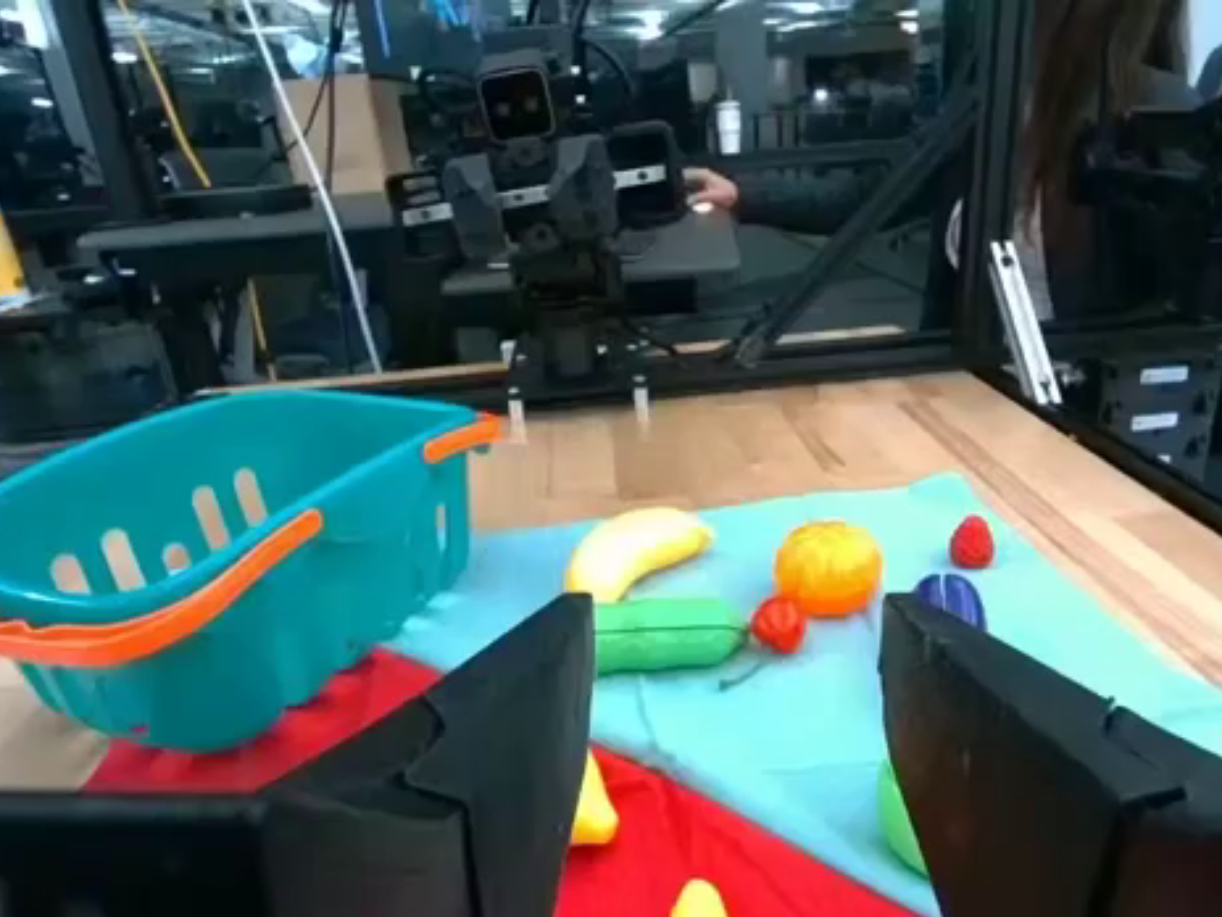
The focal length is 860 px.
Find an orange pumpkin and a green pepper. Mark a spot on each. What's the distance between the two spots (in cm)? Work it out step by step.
Orange pumpkin: pixel (828, 567), depth ≈ 40.6 cm
Green pepper: pixel (659, 633), depth ≈ 37.3 cm
Gap in the image plane ≈ 8.4 cm
Depth gap = 40.6 - 37.3 = 3.3 cm
Distance = √(gap in the image plane² + depth gap²) = √(8.4² + 3.3²) = 9.0 cm
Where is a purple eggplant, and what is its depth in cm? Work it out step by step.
Position in the image: (946, 583)
Edge pixels: (925, 579), (984, 610)
Size in the image = √((984 - 925)² + (610 - 579)²) = 67 px
True size ≈ 2.7 cm
Depth = focal length × true size / size in the image = 860 × 2.7 / 67 = 34.7 cm
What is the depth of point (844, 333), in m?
0.83
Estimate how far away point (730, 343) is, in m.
0.77
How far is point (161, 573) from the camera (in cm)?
44.2
